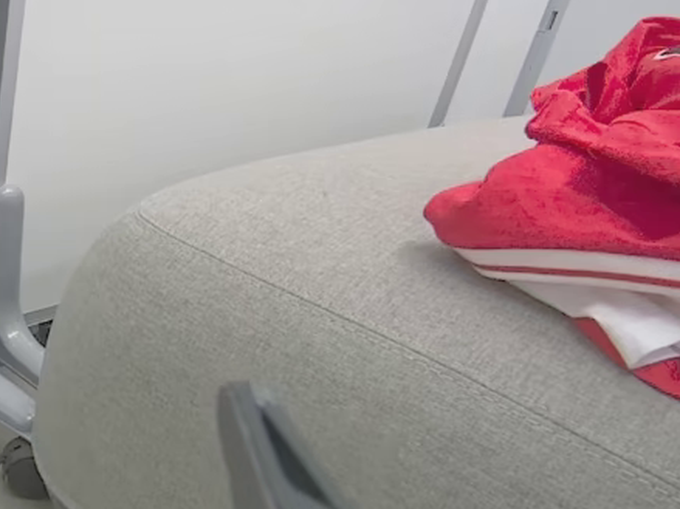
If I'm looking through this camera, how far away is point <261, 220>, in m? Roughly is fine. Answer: ~0.48 m.
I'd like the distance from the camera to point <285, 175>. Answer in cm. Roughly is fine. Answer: ~55 cm.
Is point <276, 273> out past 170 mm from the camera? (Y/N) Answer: Y.
